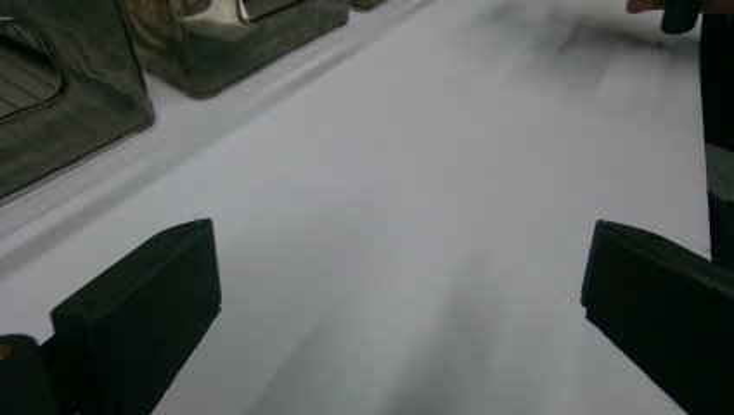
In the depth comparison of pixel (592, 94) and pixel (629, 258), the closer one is pixel (629, 258).
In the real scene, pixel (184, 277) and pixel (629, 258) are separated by 86 mm, point to point.
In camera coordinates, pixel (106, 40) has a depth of 153 mm.
